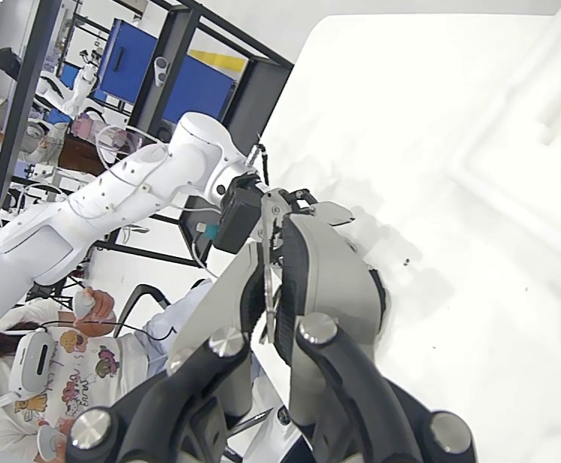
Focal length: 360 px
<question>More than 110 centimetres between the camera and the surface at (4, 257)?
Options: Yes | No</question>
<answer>No</answer>
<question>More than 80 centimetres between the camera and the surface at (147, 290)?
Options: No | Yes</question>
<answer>Yes</answer>
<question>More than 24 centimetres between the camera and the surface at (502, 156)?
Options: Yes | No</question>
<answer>Yes</answer>
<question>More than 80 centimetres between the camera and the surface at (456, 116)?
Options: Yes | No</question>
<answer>No</answer>
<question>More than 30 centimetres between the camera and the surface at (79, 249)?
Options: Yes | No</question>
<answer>Yes</answer>
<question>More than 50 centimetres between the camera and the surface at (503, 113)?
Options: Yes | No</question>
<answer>No</answer>
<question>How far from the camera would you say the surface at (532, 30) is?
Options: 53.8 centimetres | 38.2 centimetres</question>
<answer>38.2 centimetres</answer>
